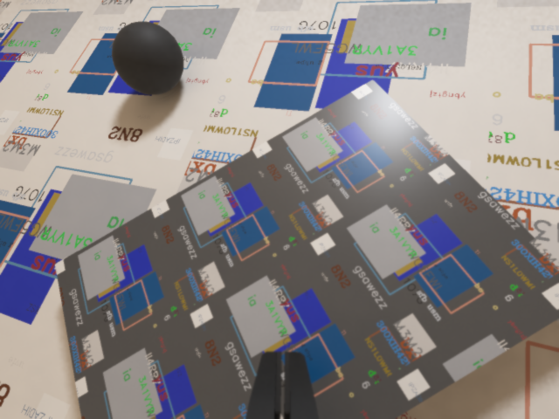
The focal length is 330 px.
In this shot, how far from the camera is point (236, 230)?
0.172m

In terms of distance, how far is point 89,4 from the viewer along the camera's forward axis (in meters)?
0.345

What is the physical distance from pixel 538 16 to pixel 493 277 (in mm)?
191

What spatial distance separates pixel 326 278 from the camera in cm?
15.2

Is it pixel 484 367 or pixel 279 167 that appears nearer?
pixel 484 367

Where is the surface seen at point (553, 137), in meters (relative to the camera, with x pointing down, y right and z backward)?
(-0.039, 0.149, -0.179)

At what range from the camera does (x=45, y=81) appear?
30.5 cm

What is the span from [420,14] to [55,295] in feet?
1.027

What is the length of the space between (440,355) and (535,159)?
122mm

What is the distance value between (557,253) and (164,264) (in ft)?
0.634

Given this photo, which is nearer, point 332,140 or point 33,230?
point 332,140

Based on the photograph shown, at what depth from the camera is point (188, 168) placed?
0.739 feet

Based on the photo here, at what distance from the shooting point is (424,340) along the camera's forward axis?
133mm

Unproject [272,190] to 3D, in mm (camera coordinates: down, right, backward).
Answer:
(-10, -4, -177)

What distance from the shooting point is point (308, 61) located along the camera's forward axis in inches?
9.55

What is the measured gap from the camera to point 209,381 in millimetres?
144

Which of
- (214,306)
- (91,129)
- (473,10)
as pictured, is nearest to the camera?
(214,306)

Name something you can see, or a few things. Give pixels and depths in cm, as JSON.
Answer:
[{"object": "ball", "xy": [148, 58], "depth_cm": 22.2}, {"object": "book", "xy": [308, 275], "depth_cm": 15.4}]
